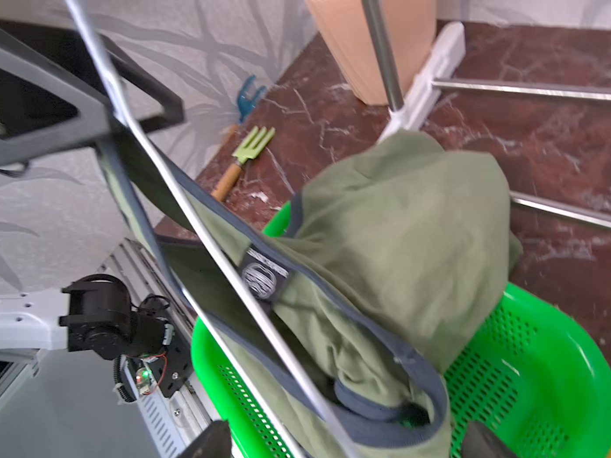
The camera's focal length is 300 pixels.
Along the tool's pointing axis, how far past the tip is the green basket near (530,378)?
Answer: 15.1 cm
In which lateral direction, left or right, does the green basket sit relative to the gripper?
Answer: Right
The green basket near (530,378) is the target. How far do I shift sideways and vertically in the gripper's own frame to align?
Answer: Right by 18.0 cm; down by 13.3 cm
